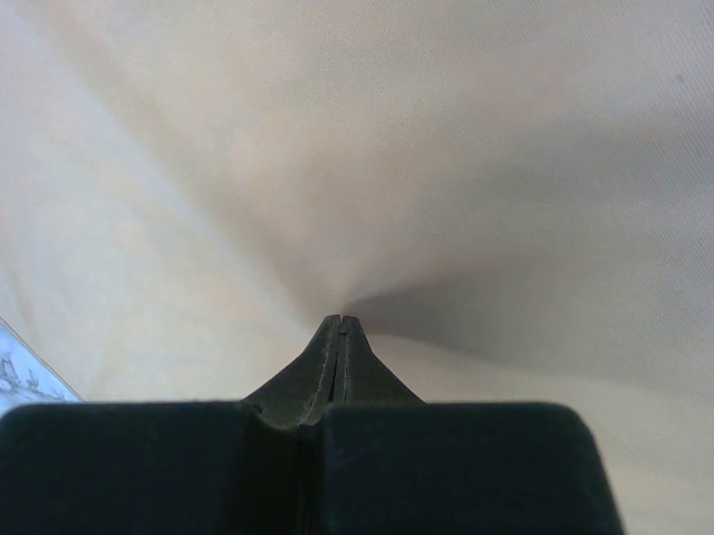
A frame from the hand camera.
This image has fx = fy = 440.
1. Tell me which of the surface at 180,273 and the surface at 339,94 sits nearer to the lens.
the surface at 339,94
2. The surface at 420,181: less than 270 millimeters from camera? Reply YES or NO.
YES
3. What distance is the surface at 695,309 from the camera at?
104 millimeters
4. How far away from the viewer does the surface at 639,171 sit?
95 millimeters
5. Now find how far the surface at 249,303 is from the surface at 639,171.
137 millimeters
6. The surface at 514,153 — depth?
104 millimeters
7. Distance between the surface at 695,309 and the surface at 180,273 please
176 millimeters
